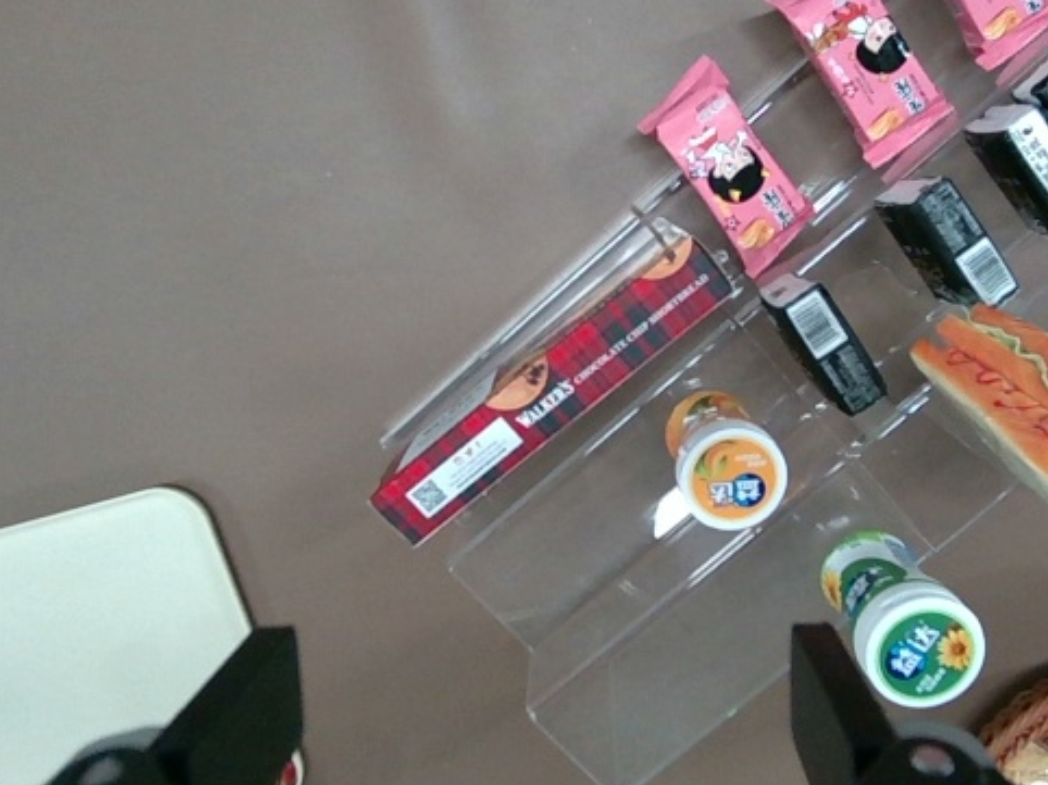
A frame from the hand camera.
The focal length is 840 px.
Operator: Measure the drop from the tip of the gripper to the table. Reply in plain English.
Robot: The drop is 0.428 m.
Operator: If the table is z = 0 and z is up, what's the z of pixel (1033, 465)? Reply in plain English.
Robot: Its height is 0.233 m.
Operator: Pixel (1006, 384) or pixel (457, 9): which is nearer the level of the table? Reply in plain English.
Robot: It's pixel (457, 9).
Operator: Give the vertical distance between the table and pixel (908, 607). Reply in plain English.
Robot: Its height is 0.227 m.
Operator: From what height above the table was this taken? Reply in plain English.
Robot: The camera is at 0.571 m.
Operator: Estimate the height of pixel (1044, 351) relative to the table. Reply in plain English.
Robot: Its height is 0.201 m.
